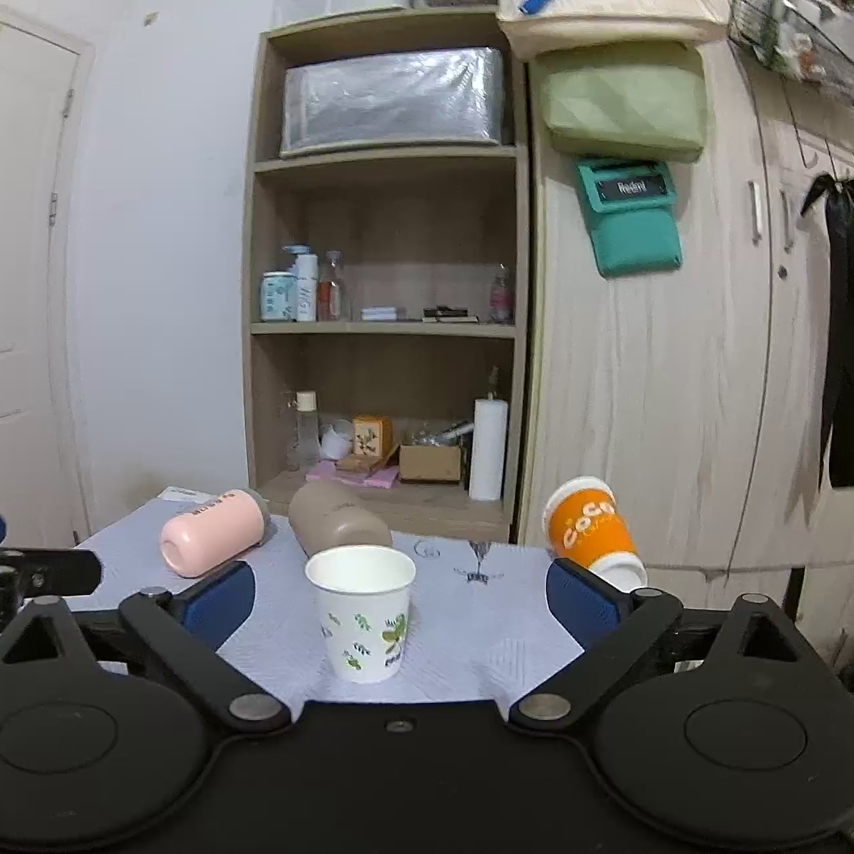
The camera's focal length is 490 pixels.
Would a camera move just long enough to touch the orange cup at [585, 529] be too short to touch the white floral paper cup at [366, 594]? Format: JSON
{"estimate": "no"}
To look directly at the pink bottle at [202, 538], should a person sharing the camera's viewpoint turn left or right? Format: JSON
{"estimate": "left"}
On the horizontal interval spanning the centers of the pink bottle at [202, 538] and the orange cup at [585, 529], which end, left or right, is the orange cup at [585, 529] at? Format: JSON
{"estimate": "right"}
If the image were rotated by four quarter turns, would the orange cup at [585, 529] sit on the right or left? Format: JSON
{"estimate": "right"}
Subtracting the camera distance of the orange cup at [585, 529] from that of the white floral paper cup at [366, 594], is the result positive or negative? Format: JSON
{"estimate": "negative"}
